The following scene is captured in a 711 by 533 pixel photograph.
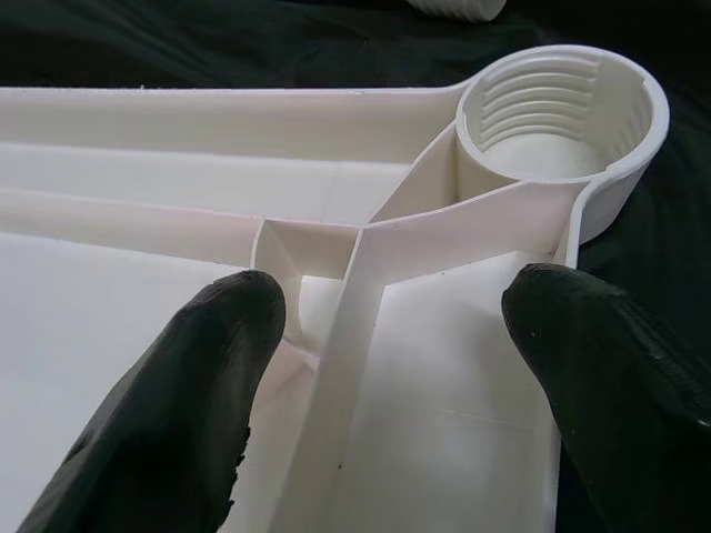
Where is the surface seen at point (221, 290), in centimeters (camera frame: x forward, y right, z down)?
(8.3, -2.6, 0.4)

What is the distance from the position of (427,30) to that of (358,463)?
0.193 metres

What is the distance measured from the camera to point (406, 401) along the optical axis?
0.130 metres

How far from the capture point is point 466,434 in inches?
4.74

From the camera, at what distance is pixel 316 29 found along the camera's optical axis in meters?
0.229

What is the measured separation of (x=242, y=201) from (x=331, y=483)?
0.113 meters

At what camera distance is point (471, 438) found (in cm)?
11.9

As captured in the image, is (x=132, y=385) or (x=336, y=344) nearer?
(x=132, y=385)

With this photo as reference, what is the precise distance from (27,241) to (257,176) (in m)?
0.110

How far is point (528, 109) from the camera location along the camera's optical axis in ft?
0.505

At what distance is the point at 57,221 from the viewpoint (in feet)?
0.605

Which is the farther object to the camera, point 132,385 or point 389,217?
point 389,217

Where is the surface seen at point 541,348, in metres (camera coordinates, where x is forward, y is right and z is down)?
(0.089, 0.036, 0.016)

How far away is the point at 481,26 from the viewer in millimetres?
205

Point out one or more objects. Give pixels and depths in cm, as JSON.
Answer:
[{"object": "bare threaded socket", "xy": [556, 106], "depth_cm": 15.2}]

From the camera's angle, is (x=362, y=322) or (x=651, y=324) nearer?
(x=651, y=324)

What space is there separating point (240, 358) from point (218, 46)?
0.214 metres

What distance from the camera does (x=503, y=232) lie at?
5.46 inches
